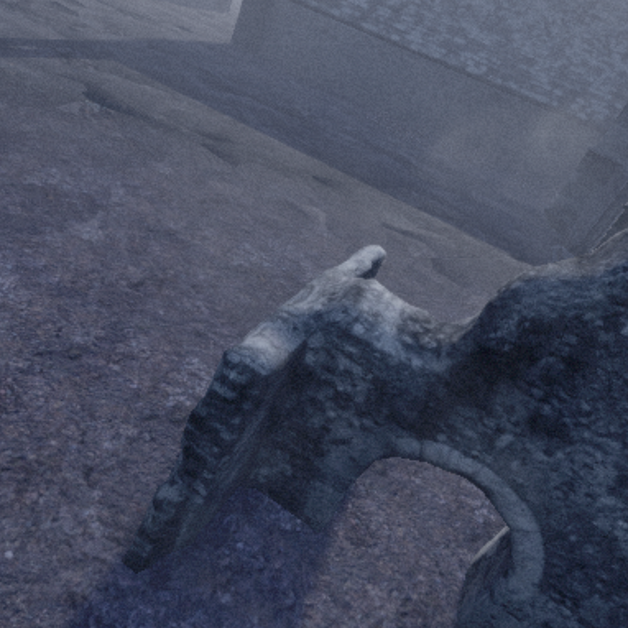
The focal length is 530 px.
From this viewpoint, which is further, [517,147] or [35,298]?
[517,147]

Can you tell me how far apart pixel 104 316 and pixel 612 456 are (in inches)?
190

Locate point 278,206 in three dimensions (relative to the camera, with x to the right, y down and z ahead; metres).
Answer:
(-0.77, -2.14, 10.58)

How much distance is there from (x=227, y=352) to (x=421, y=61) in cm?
2459

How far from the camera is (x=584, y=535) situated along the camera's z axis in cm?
360

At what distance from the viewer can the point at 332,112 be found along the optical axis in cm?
2122

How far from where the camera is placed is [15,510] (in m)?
3.54

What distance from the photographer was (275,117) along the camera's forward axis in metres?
16.9

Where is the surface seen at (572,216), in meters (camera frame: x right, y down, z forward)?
(7.89, -3.01, 17.55)

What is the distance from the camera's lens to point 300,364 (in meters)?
3.82

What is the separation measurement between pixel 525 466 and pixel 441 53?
2435 cm

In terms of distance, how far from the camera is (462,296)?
10335 mm

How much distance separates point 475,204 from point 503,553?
14.2 meters

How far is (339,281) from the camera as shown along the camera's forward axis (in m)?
4.37

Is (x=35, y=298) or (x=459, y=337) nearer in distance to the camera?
(x=459, y=337)

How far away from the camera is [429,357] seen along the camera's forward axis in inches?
145

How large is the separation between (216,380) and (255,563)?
1687 mm

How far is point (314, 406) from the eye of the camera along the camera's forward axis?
4009 mm

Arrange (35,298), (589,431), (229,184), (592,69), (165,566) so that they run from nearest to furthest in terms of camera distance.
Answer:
(589,431)
(165,566)
(35,298)
(229,184)
(592,69)

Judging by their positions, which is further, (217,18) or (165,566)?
(217,18)

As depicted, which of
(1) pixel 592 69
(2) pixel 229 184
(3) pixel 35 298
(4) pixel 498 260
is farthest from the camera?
(1) pixel 592 69

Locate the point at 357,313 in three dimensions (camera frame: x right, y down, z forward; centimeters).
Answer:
(28, 0, 379)

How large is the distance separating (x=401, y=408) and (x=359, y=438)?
1.51ft
